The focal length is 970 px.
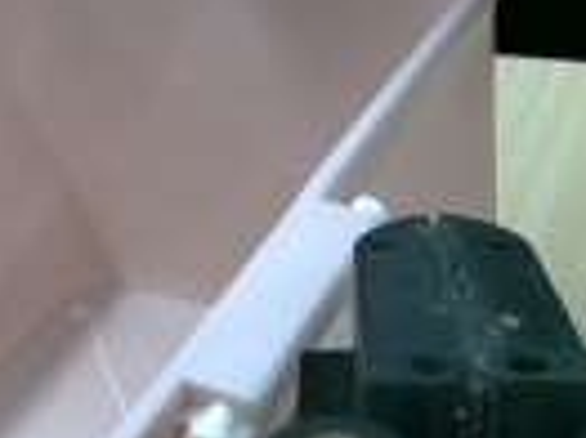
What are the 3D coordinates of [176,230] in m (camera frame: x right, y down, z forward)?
(-0.033, 0.003, 0.286)

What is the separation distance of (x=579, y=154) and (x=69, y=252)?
0.574 ft

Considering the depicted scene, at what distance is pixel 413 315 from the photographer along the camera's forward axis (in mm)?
84

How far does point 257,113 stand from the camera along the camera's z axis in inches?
9.56

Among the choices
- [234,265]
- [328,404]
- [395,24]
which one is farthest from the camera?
[234,265]

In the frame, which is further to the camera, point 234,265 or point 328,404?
point 234,265

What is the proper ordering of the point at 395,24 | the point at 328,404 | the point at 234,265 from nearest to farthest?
the point at 328,404, the point at 395,24, the point at 234,265

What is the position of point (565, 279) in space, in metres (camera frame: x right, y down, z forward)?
(0.083, 0.018, 0.288)

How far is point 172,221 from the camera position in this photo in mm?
284

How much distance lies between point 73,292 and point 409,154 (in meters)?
0.187

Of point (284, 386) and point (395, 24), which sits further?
point (395, 24)

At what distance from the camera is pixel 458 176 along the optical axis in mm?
175

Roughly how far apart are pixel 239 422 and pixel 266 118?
14.8 centimetres

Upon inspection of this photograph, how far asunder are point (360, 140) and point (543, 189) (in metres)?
0.220

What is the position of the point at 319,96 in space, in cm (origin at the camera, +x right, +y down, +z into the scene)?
(0.7, -2.9, 23.0)

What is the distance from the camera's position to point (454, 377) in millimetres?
75

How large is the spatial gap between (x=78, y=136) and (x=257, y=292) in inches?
7.23

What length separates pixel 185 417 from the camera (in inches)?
4.06

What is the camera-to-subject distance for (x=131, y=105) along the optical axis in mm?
262

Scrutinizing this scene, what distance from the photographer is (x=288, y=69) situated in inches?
9.04

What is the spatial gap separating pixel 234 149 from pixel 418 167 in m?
0.110

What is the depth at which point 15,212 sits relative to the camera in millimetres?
288
